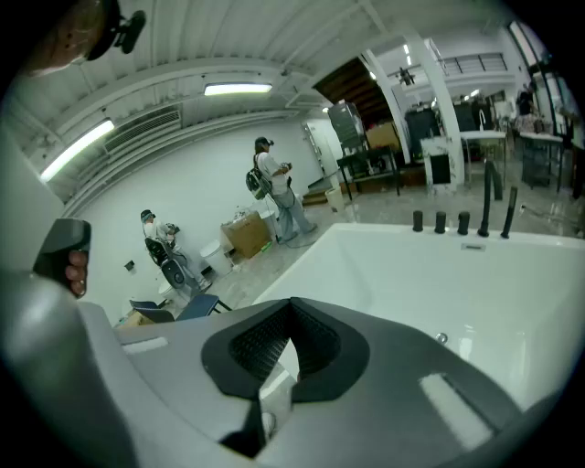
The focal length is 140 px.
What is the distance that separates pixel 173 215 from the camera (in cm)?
223.1

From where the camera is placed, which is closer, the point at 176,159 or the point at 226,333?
the point at 226,333

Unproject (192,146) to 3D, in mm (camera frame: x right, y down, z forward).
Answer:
(-2063, -1760, 2338)

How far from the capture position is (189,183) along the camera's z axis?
2399 mm

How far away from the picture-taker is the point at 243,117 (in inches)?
99.30

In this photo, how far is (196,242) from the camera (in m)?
2.53

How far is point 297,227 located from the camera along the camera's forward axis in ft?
9.16

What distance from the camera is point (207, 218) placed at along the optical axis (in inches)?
104.71

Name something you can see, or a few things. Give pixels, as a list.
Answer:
- stopper (441,338)

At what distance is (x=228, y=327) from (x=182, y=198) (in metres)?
3.16

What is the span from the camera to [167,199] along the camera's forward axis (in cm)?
214.7

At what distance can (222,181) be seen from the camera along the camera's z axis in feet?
9.31

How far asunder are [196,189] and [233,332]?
3204 millimetres

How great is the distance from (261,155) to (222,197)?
1.58 metres

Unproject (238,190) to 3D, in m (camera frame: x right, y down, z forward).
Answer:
(-1.183, -0.892, 3.071)

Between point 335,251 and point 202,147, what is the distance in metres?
3.35

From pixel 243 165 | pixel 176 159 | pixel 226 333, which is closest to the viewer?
pixel 226 333
